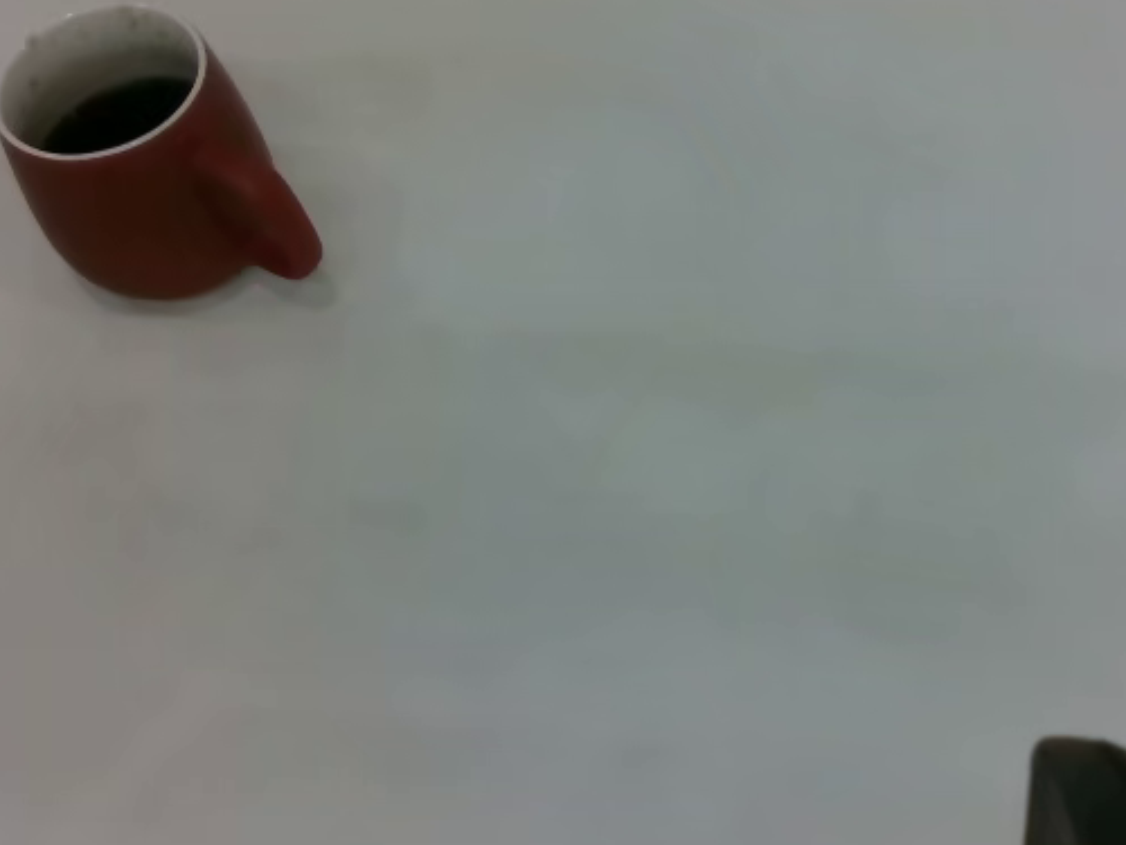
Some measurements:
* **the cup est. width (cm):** 9
